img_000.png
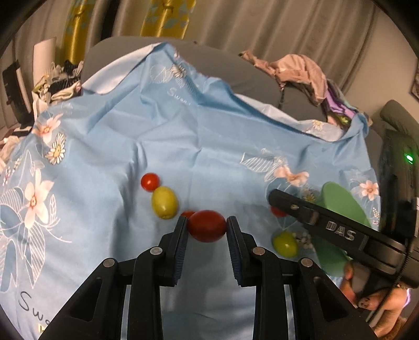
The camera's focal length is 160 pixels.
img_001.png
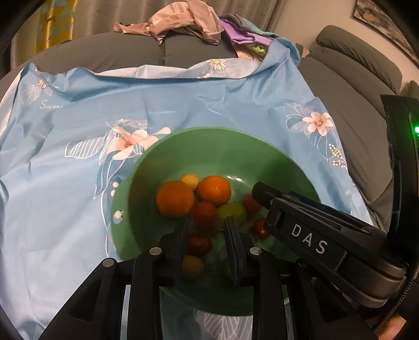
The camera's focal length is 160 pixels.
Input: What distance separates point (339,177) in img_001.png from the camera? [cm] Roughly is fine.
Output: 33 cm
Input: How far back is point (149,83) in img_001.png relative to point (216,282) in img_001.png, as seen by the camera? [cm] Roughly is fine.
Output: 26 cm
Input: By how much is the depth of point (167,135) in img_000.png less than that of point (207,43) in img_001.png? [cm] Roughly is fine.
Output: 13 cm
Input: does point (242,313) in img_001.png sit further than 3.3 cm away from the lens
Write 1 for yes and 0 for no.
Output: 1
